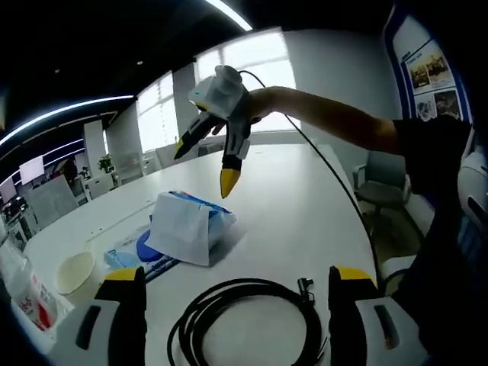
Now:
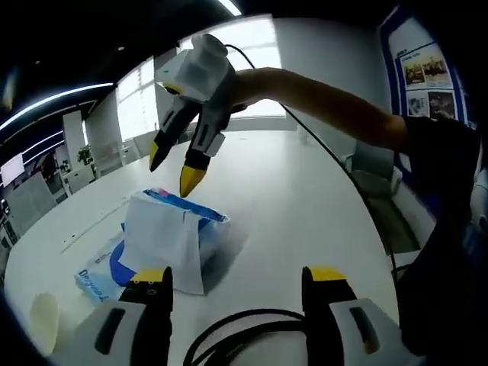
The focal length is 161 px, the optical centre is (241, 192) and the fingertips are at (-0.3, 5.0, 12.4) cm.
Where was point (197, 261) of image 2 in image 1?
[206, 241]
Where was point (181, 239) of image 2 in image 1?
[195, 225]
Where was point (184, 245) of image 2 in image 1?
[196, 229]
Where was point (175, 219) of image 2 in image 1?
[193, 210]
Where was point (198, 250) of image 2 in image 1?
[207, 233]
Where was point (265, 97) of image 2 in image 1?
[274, 110]
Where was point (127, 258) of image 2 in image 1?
[152, 241]
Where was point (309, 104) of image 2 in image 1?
[310, 115]
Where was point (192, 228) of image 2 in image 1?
[204, 217]
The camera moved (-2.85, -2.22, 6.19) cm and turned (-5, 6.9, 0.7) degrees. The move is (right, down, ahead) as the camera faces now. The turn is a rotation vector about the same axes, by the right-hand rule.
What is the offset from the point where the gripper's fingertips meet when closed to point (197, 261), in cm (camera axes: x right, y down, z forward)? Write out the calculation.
Match in image 1: (206, 241)
Lens distortion: too large to triangulate
Estimated depth ≈ 14.2 cm
Right of the camera ≈ -4.3 cm
Down from the camera ≈ 6.7 cm
From the fingertips = (right, down, depth) - fingertips = (-4.3, 6.7, 14.2) - (-0.3, 5.0, 12.4) = (-4.0, 1.7, 1.8) cm
If I closed now, would that point be between the fingertips? no
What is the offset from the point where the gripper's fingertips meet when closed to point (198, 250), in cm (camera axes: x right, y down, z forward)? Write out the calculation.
Match in image 1: (207, 233)
Lens distortion: too large to triangulate
Estimated depth ≈ 14.3 cm
Right of the camera ≈ -4.1 cm
Down from the camera ≈ 5.6 cm
From the fingertips = (right, down, depth) - fingertips = (-4.1, 5.6, 14.3) - (-0.3, 5.0, 12.4) = (-3.8, 0.6, 1.9) cm
If I closed now, would that point be between the fingertips? no
